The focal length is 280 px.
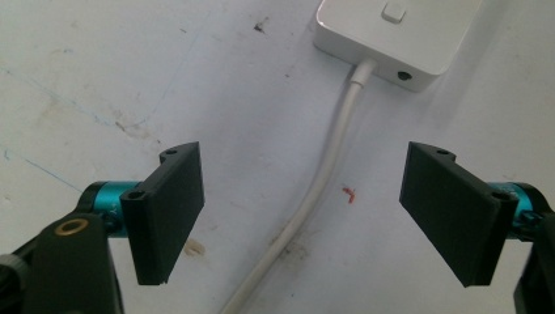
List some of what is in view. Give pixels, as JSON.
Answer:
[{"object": "cord", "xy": [320, 177]}]

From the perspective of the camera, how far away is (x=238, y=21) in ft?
0.69

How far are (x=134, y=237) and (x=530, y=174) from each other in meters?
0.23

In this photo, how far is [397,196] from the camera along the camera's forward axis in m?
0.19

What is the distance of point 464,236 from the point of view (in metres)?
0.08

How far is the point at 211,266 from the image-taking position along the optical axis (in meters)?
0.19

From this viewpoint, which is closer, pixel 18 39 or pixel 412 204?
pixel 412 204

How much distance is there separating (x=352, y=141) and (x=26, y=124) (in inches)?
9.76

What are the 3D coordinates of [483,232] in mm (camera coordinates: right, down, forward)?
(52, 19, 70)

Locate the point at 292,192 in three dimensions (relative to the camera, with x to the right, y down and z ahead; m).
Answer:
(0.011, 0.025, 0.193)

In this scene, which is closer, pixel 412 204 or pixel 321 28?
pixel 412 204

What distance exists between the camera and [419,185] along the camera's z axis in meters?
0.10

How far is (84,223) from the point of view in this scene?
64mm

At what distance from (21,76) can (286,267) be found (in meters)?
0.25

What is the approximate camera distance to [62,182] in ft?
0.69

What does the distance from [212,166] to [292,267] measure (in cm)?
8.8

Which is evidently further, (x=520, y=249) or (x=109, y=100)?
(x=109, y=100)

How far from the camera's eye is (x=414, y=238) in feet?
0.60
